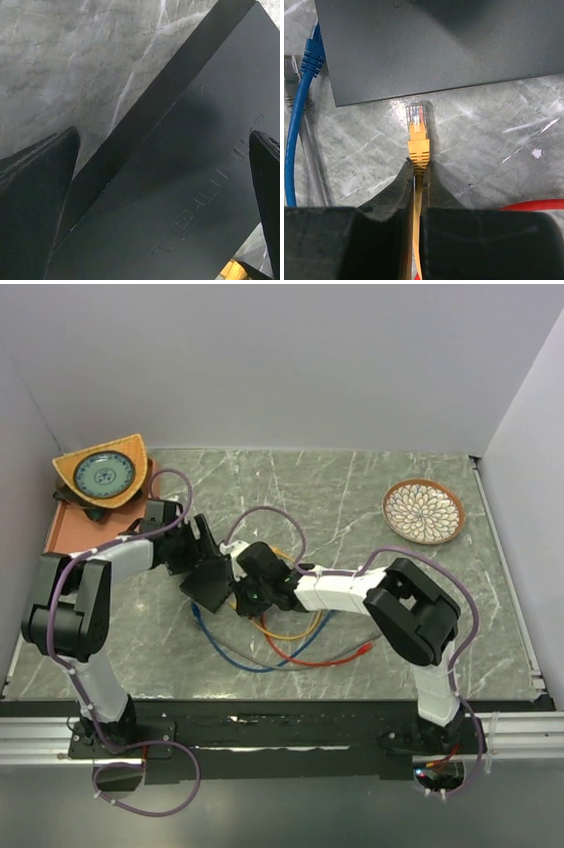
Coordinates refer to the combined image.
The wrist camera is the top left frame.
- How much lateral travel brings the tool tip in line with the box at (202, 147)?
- right by 19 mm
